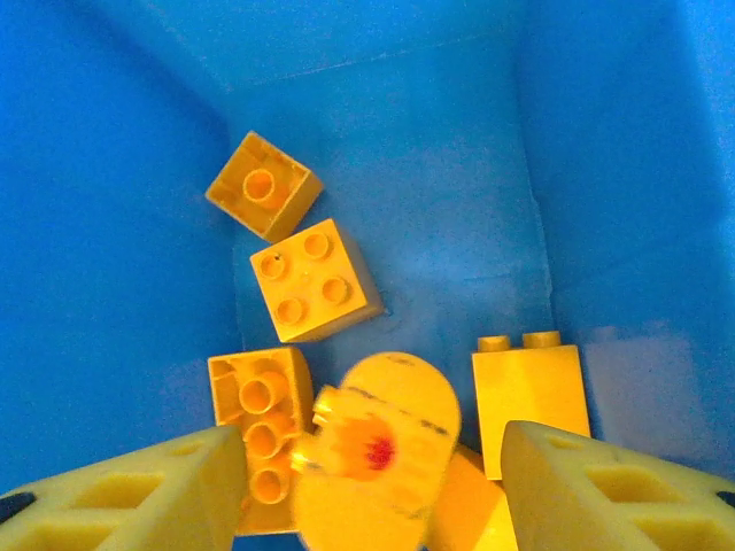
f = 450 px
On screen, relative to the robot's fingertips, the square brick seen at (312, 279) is higher.
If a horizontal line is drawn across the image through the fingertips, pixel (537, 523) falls below it.
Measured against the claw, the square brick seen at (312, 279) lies left.
